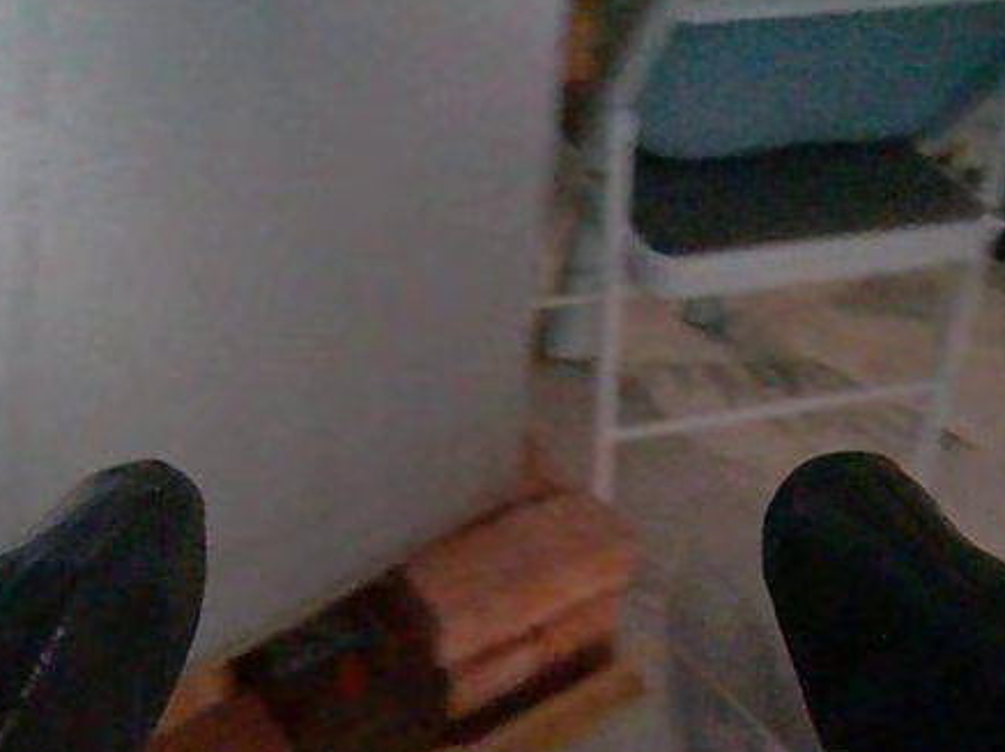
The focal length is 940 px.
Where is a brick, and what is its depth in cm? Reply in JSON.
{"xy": [511, 573], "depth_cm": 80.0}
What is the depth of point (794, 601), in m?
0.096
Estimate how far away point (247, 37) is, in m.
0.454
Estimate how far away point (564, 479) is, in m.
0.876
